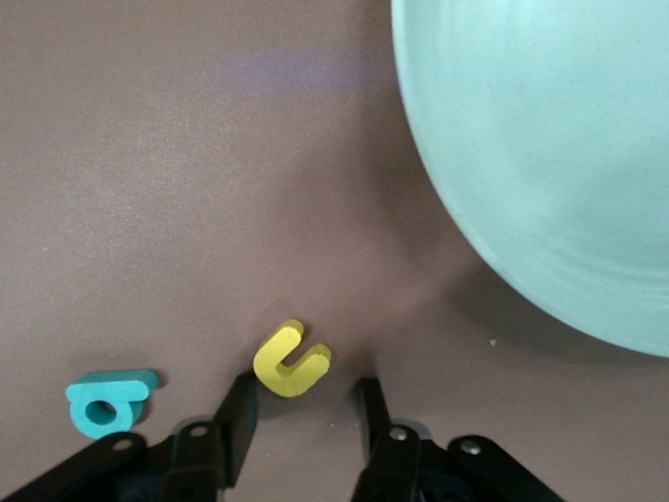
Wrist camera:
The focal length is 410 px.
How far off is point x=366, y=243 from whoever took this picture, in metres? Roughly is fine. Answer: 0.14 m.
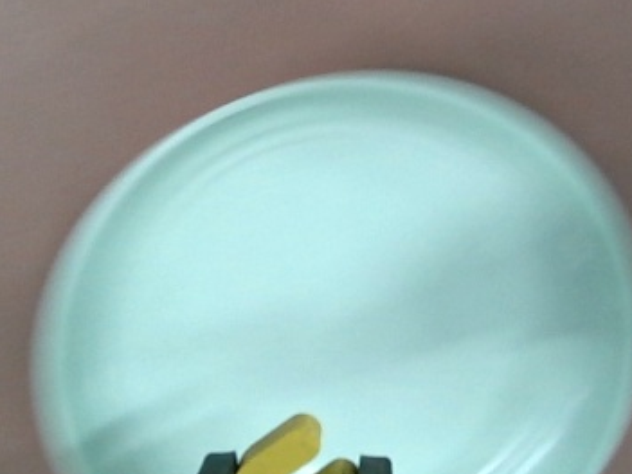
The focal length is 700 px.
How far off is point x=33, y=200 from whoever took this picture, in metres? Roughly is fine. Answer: 0.23 m.
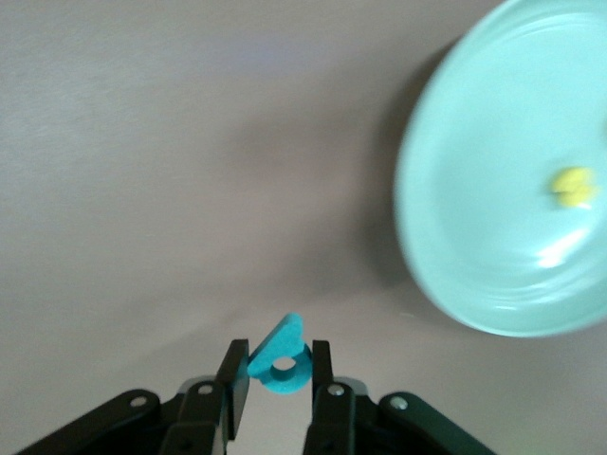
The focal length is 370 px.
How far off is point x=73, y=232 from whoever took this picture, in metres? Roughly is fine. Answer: 0.20 m.
